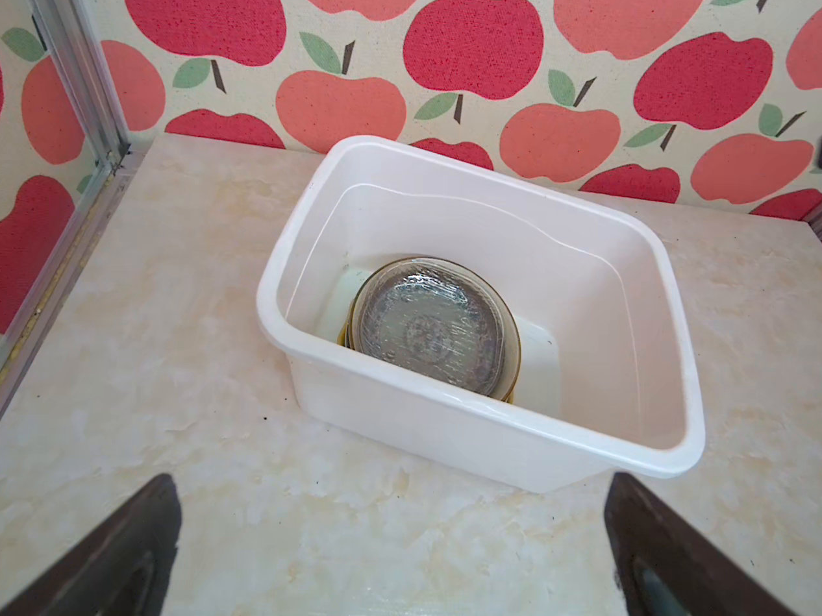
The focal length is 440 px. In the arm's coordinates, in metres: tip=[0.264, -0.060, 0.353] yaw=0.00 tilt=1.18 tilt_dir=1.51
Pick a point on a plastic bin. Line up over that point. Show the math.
Plastic bin: pixel (452, 436)
Going straight down, the gripper lands at: (327, 607)
Error right in the image ≈ 0.089 m
Error up in the image ≈ 0.097 m
Image right, in the arm's axes = (cos(yaw), sin(yaw)) = (cos(0.00), sin(0.00)) = (1.000, 0.000)
Image up, in the arm's axes = (-sin(yaw), cos(yaw)) = (0.000, 1.000)
Move = error right × image right + error up × image up = 0.089 × (1.000, 0.000) + 0.097 × (0.000, 1.000) = (0.089, 0.097) m
Target = tip + move = (0.264, -0.060) + (0.089, 0.097) = (0.353, 0.037) m
Distance to move = √(0.089² + 0.097²) = 0.132 m
Lined up already (within 0.02 m)? 0.132 ≥ 0.02, so no
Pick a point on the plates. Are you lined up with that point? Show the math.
Plates: pixel (430, 328)
Going straight down, the gripper lands at: (327, 607)
Error right in the image ≈ 0.088 m
Error up in the image ≈ 0.221 m
Image right, in the arm's axes = (cos(yaw), sin(yaw)) = (cos(0.00), sin(0.00)) = (1.000, 0.000)
Image up, in the arm's axes = (-sin(yaw), cos(yaw)) = (0.000, 1.000)
Move = error right × image right + error up × image up = 0.088 × (1.000, 0.000) + 0.221 × (0.000, 1.000) = (0.088, 0.221) m
Target = tip + move = (0.264, -0.060) + (0.088, 0.221) = (0.352, 0.161) m
Distance to move = √(0.088² + 0.221²) = 0.238 m
Lined up (within 0.02 m)? 0.238 ≥ 0.02, so no
